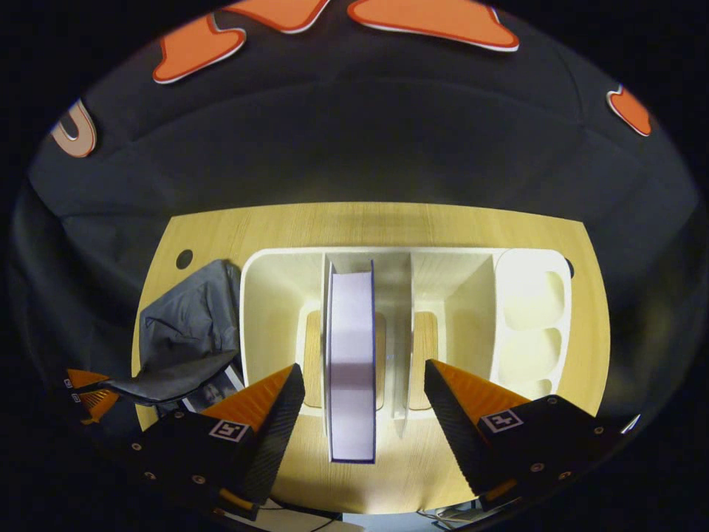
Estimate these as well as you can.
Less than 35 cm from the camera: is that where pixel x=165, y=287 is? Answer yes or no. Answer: No
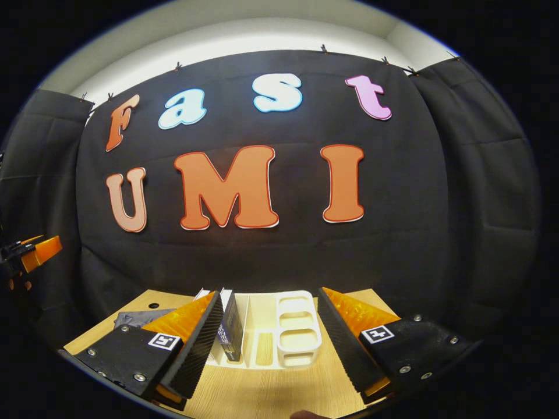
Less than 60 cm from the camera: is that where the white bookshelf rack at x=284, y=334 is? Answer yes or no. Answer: Yes
